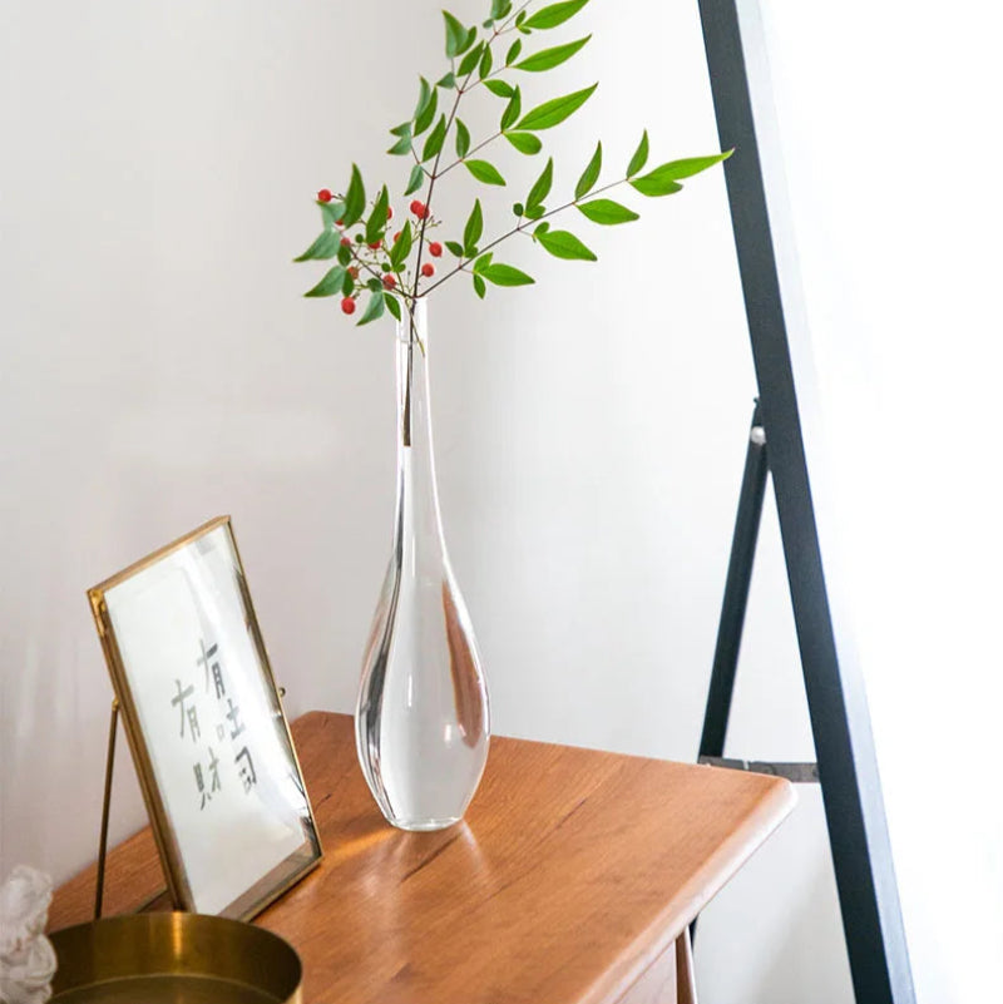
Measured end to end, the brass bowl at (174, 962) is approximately eleven centimetres.
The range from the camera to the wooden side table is one hundred sixteen centimetres.
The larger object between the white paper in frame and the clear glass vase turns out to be the clear glass vase.
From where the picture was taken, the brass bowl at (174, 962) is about one hundred one centimetres away.
